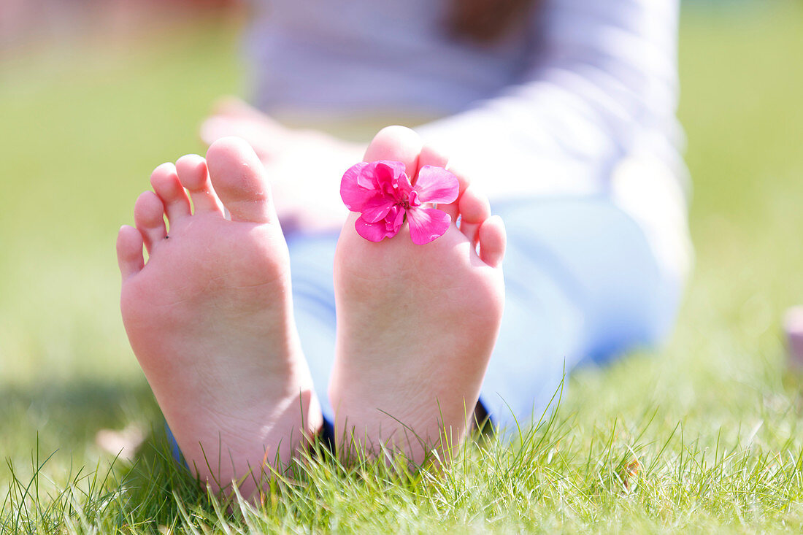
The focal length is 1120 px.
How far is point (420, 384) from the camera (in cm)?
72.4
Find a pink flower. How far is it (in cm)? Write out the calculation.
Location: (398, 200)
Edge pixels: (340, 193), (452, 201)
Span in the image = √((452 - 340)² + (201 - 193)²) = 112 px
Physical span ≈ 7.0 cm
Depth = focal length × physical span / span in the image = 1120 × 7.0 / 112 = 70.0 cm
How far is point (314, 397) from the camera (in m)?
0.745
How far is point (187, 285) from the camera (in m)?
0.710
